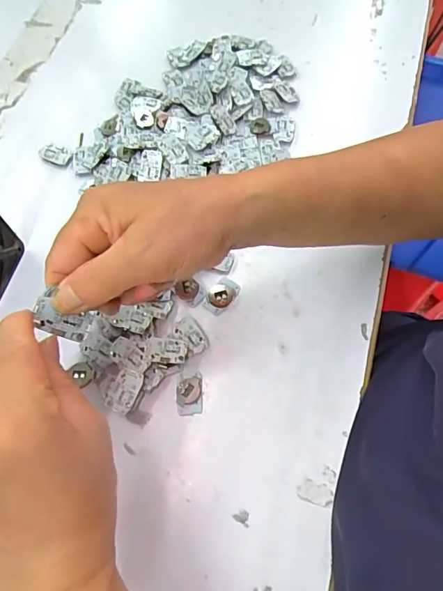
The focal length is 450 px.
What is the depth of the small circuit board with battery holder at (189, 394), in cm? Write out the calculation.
Edges: (193, 374), (193, 415)
Real span ≈ 2.9 cm
Span in the image = 415 - 374 = 41 px
Depth = focal length × real span / span in the image = 450 × 2.9 / 41 = 31.8 cm
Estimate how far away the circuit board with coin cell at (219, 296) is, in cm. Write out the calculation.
Edges: (232, 280), (209, 311)
Real span ≈ 2.9 cm
Span in the image = √((232 - 209)² + (311 - 280)²) = 39 px
Depth = focal length × real span / span in the image = 450 × 2.9 / 39 = 33.5 cm
